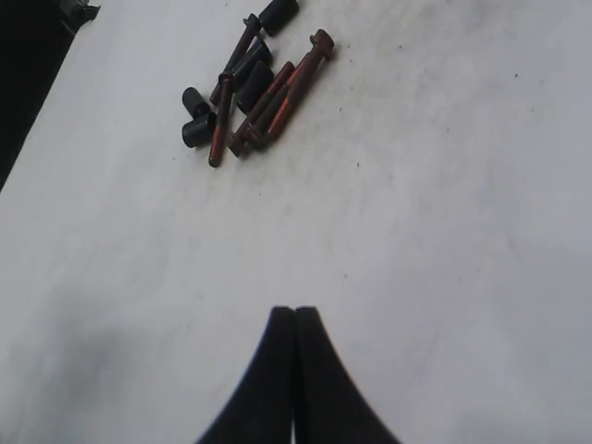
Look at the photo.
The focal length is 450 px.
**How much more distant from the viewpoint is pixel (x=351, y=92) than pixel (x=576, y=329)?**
Pixel (x=351, y=92) is farther from the camera than pixel (x=576, y=329) by 13.2 centimeters.

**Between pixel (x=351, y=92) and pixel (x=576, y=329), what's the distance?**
The estimated distance from pixel (x=576, y=329) to pixel (x=351, y=92) is 18.6 centimeters.

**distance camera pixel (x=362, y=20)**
From where the picture was taken, pixel (x=362, y=20) is about 32.3 centimeters away.

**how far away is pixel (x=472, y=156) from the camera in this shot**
The estimated depth of pixel (x=472, y=156) from the camera is 21.8 centimeters.

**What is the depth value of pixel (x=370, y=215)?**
The depth at pixel (x=370, y=215) is 23.4 centimeters.

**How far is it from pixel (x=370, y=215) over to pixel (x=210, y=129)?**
The vector from pixel (x=370, y=215) to pixel (x=210, y=129) has a length of 16.5 centimeters.

